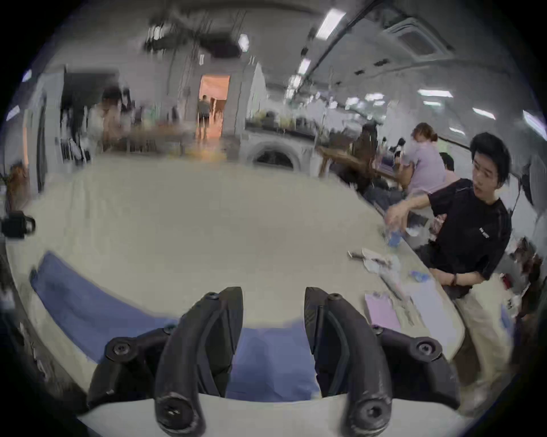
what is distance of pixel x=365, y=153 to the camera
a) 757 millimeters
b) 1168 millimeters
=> b
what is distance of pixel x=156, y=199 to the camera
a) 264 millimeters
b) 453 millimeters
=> b
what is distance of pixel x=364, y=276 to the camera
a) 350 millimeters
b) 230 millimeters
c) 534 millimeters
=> a
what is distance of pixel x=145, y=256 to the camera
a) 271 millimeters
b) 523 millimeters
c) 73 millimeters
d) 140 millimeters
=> a
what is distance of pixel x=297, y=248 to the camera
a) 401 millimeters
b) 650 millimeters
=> a
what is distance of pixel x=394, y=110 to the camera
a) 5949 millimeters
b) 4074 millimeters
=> b
